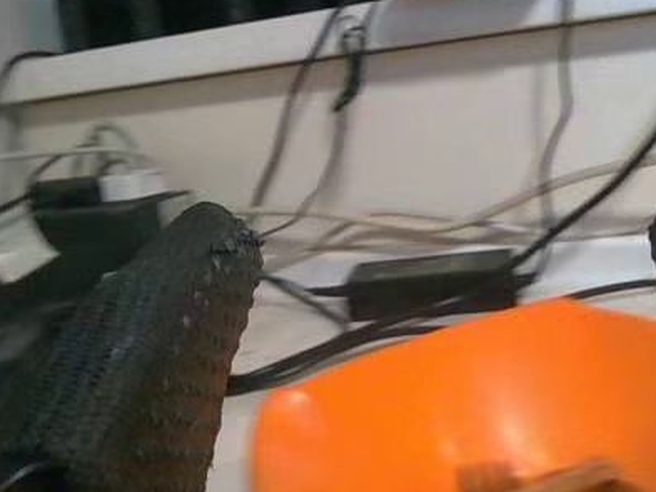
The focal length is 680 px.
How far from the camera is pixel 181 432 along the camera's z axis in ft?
0.250

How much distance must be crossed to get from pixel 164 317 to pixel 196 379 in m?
0.010

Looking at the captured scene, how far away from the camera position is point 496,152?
51.5 cm

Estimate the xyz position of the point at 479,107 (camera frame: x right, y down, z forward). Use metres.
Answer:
(0.119, -0.108, 0.514)

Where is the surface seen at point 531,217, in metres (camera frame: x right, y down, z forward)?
(0.157, -0.021, 0.507)

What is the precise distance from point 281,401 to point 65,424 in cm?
20.7

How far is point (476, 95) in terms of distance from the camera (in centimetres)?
51.3

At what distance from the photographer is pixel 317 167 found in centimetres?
58.9

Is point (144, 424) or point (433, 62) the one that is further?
point (433, 62)

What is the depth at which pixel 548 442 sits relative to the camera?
282mm

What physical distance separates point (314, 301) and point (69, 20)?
38.1 cm

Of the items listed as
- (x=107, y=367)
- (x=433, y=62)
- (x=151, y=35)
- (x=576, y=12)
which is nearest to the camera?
(x=107, y=367)

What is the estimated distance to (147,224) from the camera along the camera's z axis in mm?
554

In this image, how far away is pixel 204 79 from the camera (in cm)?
61.1

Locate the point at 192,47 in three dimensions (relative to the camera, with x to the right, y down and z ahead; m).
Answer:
(-0.115, -0.170, 0.579)

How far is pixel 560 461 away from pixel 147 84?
496mm

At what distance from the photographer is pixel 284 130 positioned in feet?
1.939

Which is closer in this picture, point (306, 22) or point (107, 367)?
point (107, 367)

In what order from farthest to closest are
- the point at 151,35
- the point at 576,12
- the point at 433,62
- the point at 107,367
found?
the point at 151,35, the point at 433,62, the point at 576,12, the point at 107,367

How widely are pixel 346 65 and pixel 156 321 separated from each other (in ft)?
1.666

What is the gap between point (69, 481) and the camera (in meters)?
0.060

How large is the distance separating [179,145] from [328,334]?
0.245 m
